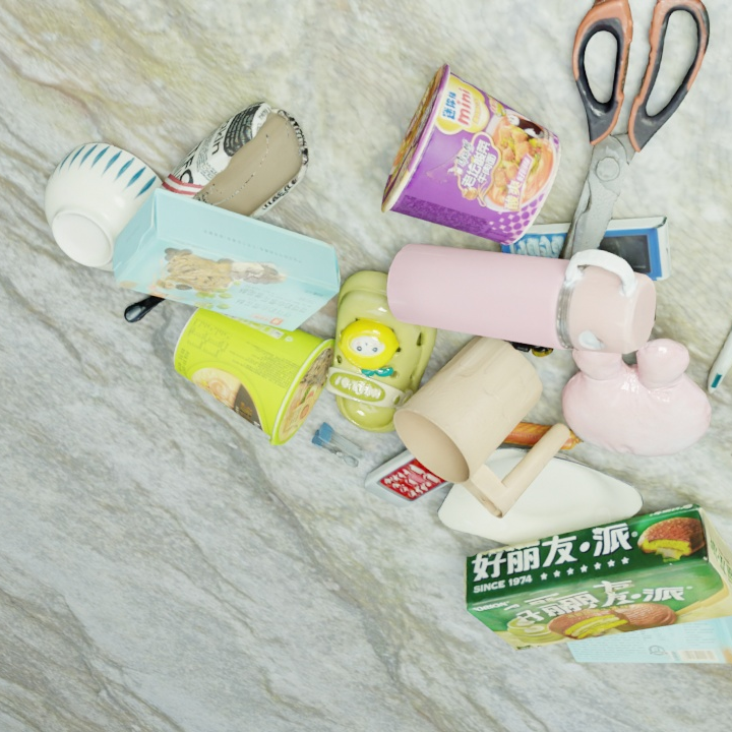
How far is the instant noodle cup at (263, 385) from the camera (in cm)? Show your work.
Opposite edges: (173, 354), (320, 395)
Actual span across the view ≈ 14.1 cm
Apparent span = √((320 − 173)² + (395 − 354)²) = 153 px
Focal length ≈ 930 px
Depth = focal length × actual span / apparent span = 930 × 14.1 / 153 = 85.7 cm
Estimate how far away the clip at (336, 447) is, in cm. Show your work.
Opposite edges: (315, 430), (362, 457)
Actual span across the view ≈ 5.5 cm
Apparent span = √((362 − 315)² + (457 − 430)²) = 54 px
Depth = focal length × actual span / apparent span = 930 × 5.5 / 54 = 94.7 cm
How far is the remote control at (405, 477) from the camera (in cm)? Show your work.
Opposite edges: (364, 485), (446, 481)
Actual span across the view ≈ 8.2 cm
Apparent span = √((446 − 364)² + (485 − 481)²) = 82 px
Depth = focal length × actual span / apparent span = 930 × 8.2 / 82 = 93.0 cm
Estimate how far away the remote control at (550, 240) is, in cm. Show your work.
Opposite edges: (501, 247), (668, 247)
Actual span across the view ≈ 12.9 cm
Apparent span = 668 − 501 = 167 px
Depth = focal length × actual span / apparent span = 930 × 12.9 / 167 = 71.8 cm
